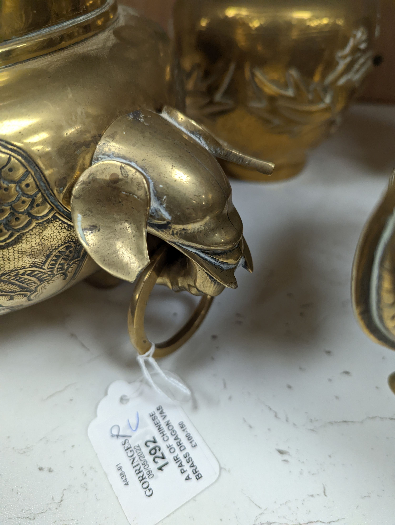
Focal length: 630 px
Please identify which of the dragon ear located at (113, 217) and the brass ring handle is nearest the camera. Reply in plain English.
The dragon ear is nearer the lens.
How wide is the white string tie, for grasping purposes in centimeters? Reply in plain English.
Around 0.8 cm, I'd say.
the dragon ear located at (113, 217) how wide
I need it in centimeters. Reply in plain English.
That'd be about 2.2 cm.
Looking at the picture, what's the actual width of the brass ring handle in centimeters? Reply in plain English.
Best guess: 3.6 cm.
